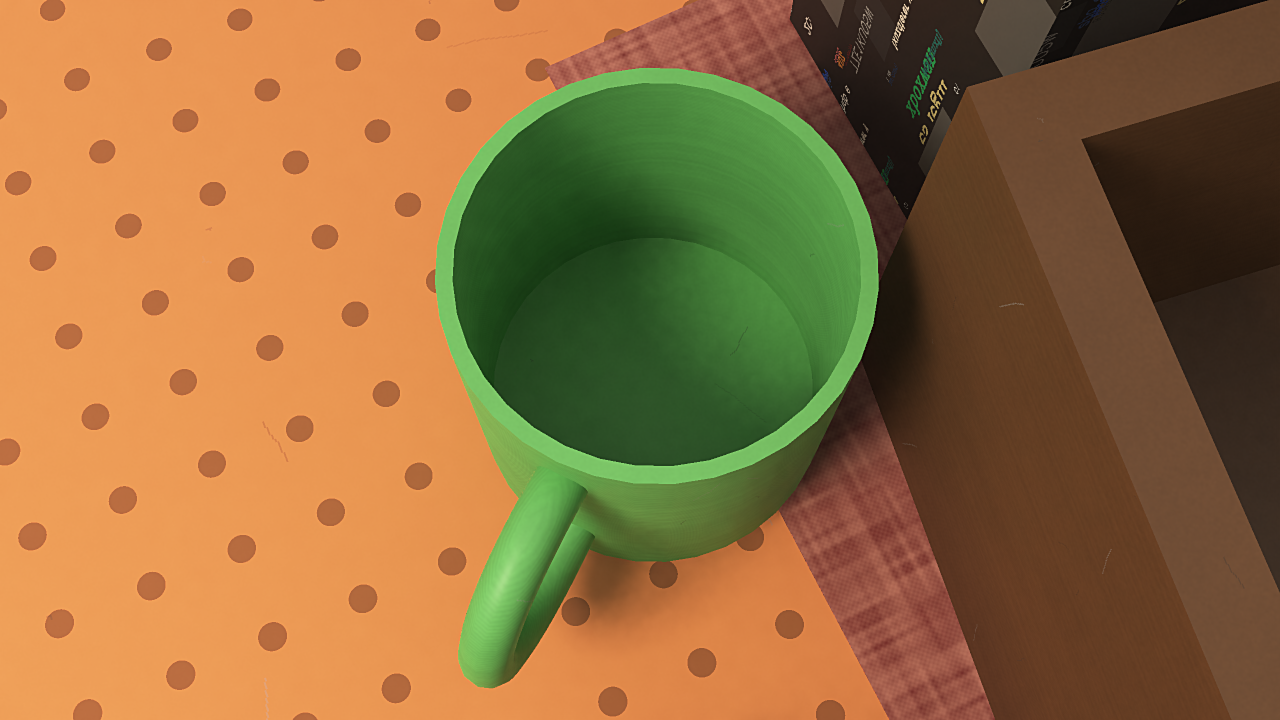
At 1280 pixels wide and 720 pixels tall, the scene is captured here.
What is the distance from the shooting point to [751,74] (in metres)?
0.35

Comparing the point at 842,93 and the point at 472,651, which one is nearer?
the point at 472,651

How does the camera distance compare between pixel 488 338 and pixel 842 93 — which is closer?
pixel 488 338

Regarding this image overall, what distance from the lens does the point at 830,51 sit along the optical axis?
33.7cm

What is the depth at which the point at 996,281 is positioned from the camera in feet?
0.75

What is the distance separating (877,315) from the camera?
0.30 metres

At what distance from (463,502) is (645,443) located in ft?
0.14

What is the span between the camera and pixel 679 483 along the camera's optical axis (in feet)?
0.79

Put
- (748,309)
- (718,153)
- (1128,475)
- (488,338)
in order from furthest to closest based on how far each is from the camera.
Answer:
(748,309) > (488,338) > (718,153) > (1128,475)

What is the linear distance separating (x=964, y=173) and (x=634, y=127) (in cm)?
7.4

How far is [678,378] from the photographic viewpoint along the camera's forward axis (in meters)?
0.32

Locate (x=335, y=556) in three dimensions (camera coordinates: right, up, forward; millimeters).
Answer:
(-65, -42, 317)

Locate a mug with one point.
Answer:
[645,328]

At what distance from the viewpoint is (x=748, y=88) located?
0.26 metres

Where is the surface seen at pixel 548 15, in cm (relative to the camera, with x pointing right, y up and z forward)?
(-2.2, 8.2, 35.5)

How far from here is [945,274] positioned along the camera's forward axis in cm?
25.2

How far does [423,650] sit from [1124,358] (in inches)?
6.56

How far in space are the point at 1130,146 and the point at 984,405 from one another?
5.1 centimetres
